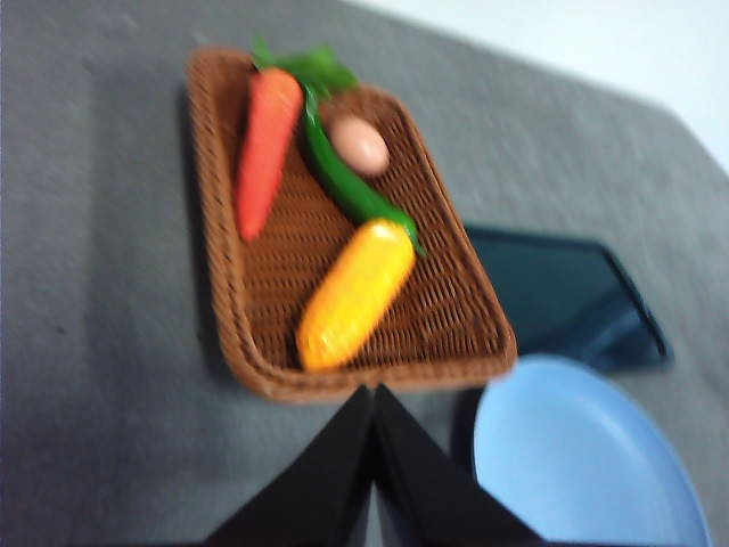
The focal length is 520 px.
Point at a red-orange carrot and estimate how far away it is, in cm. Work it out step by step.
Location: (264, 147)
Endpoints: (242, 152), (285, 158)
Size in the image = √((285 - 242)² + (158 - 152)²) = 43 px
Real size ≈ 3.2 cm
Distance = focal length · real size / size in the image = 520 · 3.2 / 43 = 38.7 cm
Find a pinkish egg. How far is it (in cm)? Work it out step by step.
Location: (360, 145)
Endpoints: (334, 119), (386, 170)
Size in the image = √((386 - 334)² + (170 - 119)²) = 73 px
Real size ≈ 6.4 cm
Distance = focal length · real size / size in the image = 520 · 6.4 / 73 = 45.6 cm
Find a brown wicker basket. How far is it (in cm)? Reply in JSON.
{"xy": [447, 310], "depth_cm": 38.5}
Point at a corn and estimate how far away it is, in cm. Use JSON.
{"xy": [355, 293], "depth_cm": 33.2}
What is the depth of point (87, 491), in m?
0.253
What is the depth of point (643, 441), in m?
0.438
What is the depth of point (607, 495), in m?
0.395
